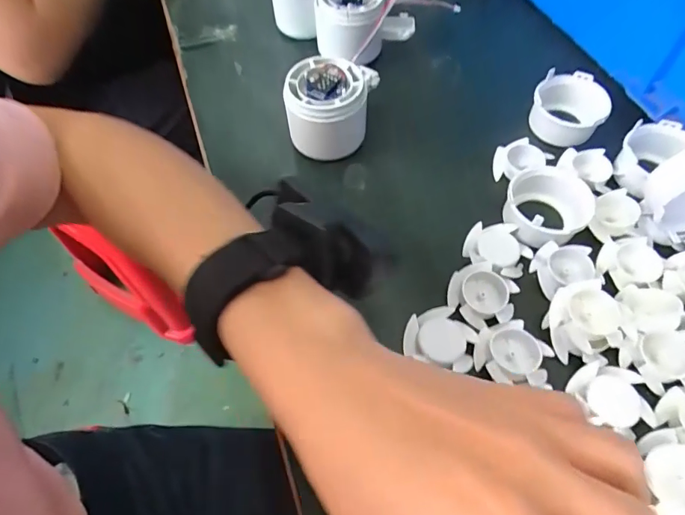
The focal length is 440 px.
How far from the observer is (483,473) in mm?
136

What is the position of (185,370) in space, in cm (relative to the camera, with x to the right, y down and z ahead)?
(-35.7, 25.7, 99.4)

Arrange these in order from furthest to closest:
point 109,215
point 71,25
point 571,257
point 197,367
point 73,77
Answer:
point 197,367 > point 73,77 > point 71,25 > point 571,257 > point 109,215

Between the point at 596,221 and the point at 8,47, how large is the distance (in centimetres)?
58.1

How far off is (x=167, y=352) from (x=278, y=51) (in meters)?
0.78

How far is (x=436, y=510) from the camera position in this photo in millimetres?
137

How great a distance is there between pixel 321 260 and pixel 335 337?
0.04 meters

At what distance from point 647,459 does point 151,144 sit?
30.5 centimetres

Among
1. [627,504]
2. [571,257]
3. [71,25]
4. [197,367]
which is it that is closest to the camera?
[627,504]

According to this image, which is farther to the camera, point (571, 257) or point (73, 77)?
point (73, 77)

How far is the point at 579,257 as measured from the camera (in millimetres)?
283

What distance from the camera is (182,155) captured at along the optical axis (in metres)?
0.24

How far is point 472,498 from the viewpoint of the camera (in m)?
0.13

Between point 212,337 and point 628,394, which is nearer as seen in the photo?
point 212,337

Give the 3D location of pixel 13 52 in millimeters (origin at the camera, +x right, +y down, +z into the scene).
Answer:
(-346, -216, 461)

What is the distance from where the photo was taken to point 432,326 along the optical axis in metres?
0.26

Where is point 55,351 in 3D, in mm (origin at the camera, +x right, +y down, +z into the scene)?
(-657, 215, 1002)

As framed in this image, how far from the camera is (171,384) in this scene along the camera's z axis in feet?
3.23

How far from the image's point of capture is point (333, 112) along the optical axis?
0.979 ft

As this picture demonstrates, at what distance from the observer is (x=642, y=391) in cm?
24.5

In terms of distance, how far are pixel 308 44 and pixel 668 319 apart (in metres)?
0.38

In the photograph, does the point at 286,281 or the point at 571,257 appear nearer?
the point at 286,281

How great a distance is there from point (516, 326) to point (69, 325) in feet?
3.52
